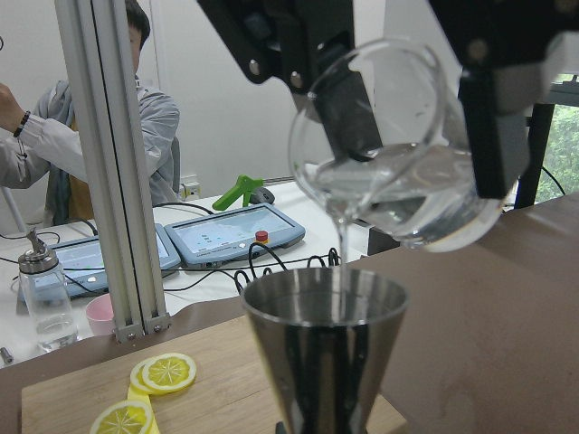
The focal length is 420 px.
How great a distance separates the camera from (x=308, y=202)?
1.28 metres

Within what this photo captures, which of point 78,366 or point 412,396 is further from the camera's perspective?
point 78,366

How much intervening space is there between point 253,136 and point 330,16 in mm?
2667

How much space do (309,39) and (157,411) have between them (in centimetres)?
40.4

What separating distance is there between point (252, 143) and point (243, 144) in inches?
2.54

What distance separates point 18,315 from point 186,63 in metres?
1.94

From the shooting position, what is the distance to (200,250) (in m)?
0.94

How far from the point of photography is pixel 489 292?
650 mm

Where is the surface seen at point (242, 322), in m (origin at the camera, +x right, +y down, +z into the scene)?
(-0.062, 0.136, 0.556)

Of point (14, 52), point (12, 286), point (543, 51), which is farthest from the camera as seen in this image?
point (14, 52)

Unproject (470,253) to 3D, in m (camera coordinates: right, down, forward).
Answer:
(0.331, 0.063, 0.769)

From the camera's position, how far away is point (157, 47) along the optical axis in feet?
7.49

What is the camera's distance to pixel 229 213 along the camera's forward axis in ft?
3.69

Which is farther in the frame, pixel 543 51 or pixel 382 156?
pixel 382 156

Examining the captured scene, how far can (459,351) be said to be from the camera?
52.8 cm

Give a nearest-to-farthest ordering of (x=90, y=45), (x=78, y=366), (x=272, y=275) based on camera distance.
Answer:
(x=272, y=275) < (x=90, y=45) < (x=78, y=366)

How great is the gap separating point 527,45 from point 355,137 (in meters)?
0.06

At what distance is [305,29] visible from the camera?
0.14 metres

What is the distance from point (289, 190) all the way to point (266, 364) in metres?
1.28

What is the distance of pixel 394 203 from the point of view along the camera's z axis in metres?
0.15

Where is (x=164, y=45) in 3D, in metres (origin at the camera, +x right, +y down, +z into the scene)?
(-0.689, -0.953, 2.303)

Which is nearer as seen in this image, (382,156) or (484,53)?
(484,53)

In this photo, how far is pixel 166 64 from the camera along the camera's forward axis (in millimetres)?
2343
